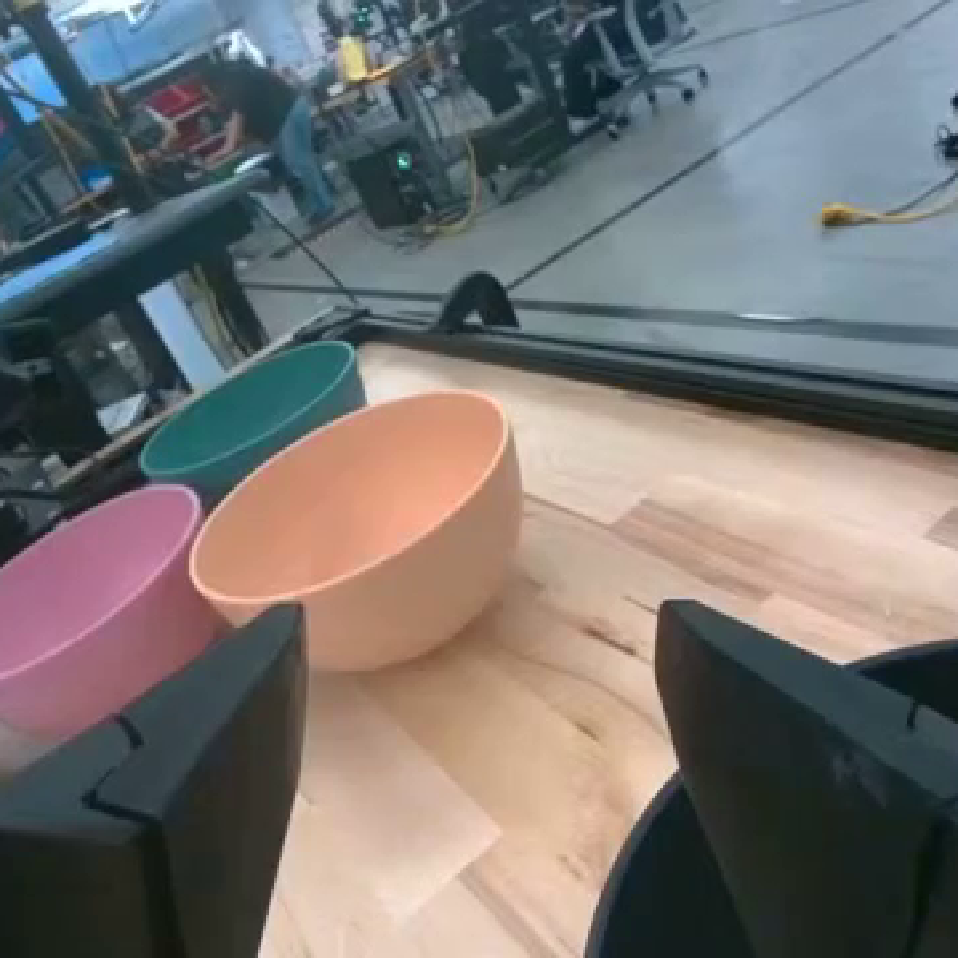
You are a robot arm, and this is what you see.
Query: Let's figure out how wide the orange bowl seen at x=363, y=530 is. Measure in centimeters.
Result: 13 cm
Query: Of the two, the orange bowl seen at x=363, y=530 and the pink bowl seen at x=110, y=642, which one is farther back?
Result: The orange bowl, I'd say.
